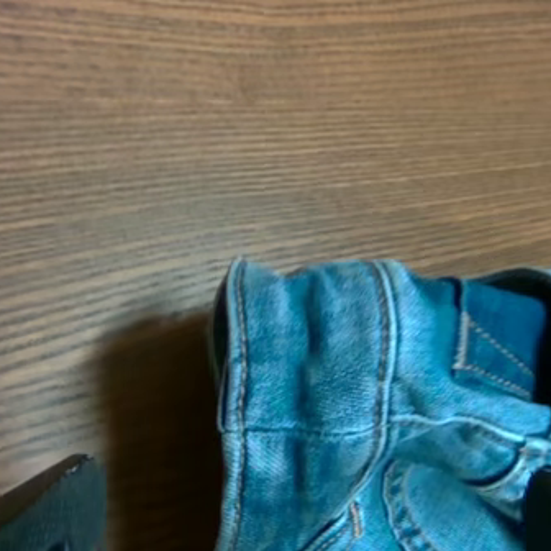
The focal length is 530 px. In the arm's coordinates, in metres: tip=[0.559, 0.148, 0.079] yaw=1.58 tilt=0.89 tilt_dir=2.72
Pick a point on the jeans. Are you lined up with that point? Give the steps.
Jeans: pixel (417, 386)
Spot straight below the gripper: (228, 481)
Gap right in the picture ≈ 0.046 m
Gap up in the picture ≈ 0.026 m
Picture right, in the arm's axes = (cos(yaw), sin(yaw)) = (cos(1.58), sin(1.58)) = (-0.009, 1.000)
Picture up, in the arm's axes = (-sin(yaw), cos(yaw)) = (-1.000, -0.009)
Move = gap right × picture right + gap up × picture up = 0.046 × (-0.009, 1.000) + 0.026 × (-1.000, -0.009) = (-0.026, 0.046) m
Target = tip + move = (0.559, 0.148) + (-0.026, 0.046) = (0.533, 0.194) m
Distance to move = √((-0.026)² + 0.046²) = 0.053 m
Lined up (within 0.02 m)? 0.053 ≥ 0.02, so no
